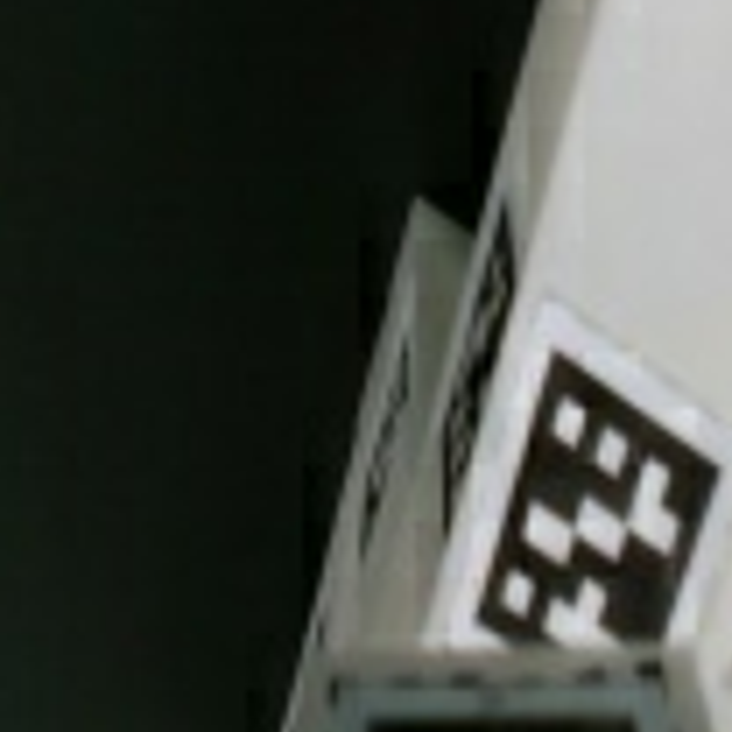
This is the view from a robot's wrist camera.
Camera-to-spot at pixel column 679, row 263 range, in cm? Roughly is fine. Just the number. 11
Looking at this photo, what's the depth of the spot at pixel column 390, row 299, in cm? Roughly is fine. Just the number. 22
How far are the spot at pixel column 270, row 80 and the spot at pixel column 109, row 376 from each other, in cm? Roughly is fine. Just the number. 5
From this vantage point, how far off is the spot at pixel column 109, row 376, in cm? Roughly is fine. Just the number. 23
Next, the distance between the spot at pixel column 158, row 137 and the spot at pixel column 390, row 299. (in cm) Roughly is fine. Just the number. 5
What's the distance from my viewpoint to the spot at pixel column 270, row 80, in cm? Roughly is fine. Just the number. 21
